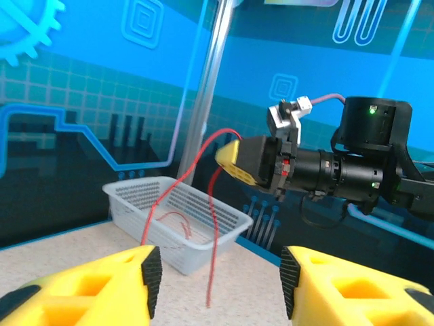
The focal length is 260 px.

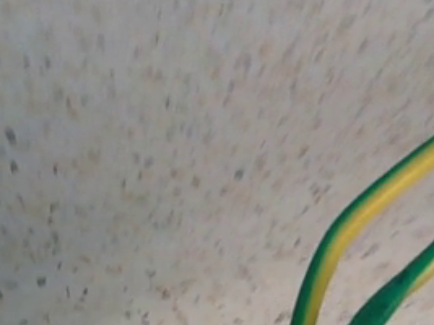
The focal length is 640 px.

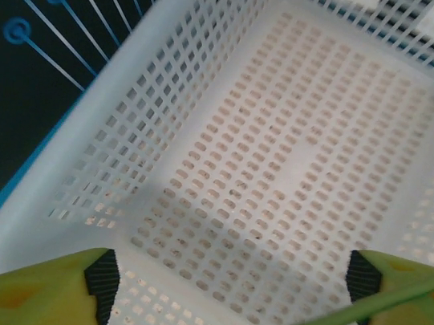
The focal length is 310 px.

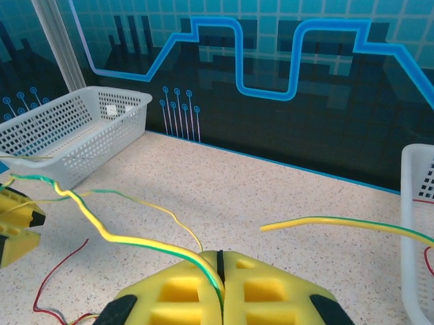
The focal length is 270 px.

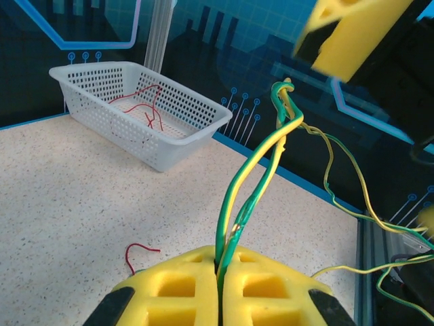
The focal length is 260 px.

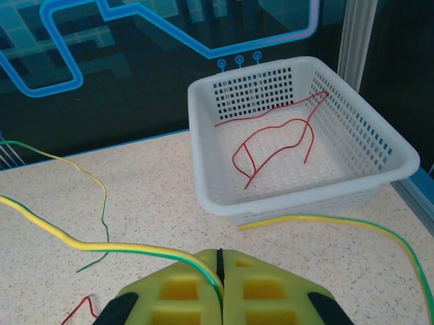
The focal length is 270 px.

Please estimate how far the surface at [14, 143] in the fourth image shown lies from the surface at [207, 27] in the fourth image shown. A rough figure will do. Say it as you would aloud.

Five hundred thirty-five millimetres

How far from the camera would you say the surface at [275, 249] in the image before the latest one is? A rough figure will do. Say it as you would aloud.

Four hundred seventy millimetres

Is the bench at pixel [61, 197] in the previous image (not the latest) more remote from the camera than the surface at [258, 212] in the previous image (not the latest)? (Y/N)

N

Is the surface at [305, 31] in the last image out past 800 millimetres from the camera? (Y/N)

N

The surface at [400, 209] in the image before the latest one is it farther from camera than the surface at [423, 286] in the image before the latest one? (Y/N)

Y

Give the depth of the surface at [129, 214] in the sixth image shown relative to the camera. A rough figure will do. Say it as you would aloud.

Four hundred fifty-six millimetres

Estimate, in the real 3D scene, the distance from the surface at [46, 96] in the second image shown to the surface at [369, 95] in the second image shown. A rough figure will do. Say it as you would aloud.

One hundred seventeen millimetres

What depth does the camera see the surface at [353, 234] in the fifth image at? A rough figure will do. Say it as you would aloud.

Five hundred seventy-nine millimetres

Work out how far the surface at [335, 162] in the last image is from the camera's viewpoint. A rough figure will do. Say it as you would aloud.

Four hundred forty-three millimetres

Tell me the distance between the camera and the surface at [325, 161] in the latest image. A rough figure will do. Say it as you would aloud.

Four hundred fifty-two millimetres

